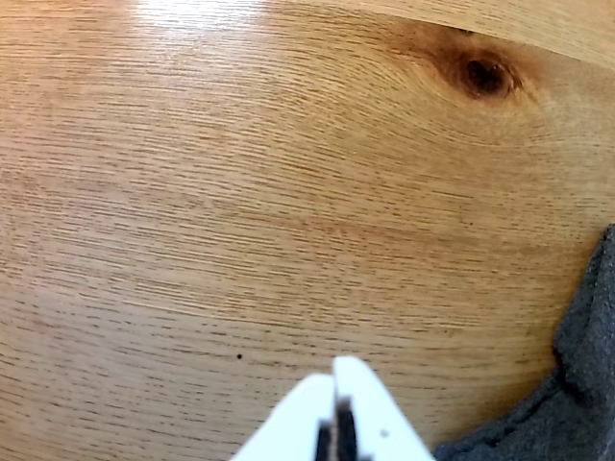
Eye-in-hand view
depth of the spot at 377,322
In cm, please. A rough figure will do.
9
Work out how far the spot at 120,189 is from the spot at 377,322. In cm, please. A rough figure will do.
11
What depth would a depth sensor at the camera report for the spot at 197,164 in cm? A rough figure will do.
9
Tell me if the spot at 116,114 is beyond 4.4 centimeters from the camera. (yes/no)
Yes
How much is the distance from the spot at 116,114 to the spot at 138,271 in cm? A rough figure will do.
6
